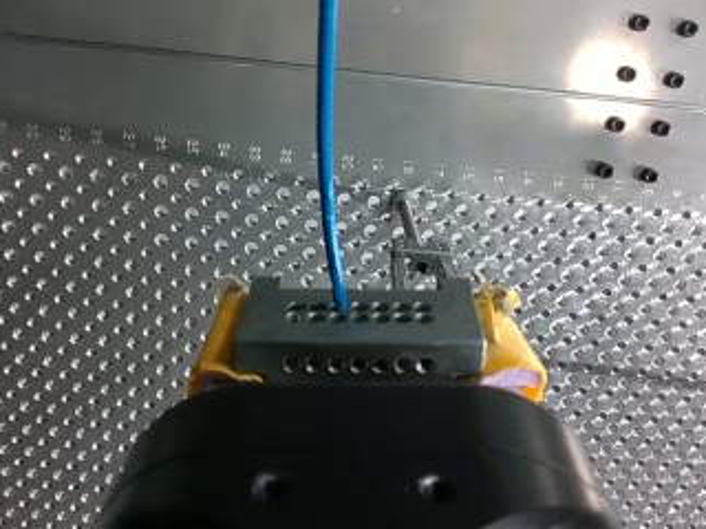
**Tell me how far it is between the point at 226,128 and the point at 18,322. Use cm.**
Close to 21.4 centimeters.

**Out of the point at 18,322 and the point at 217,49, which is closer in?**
The point at 217,49 sits closer.

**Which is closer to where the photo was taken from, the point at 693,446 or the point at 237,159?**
The point at 237,159, I think.

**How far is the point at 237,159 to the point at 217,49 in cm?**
Somewhere around 7.0 centimeters.

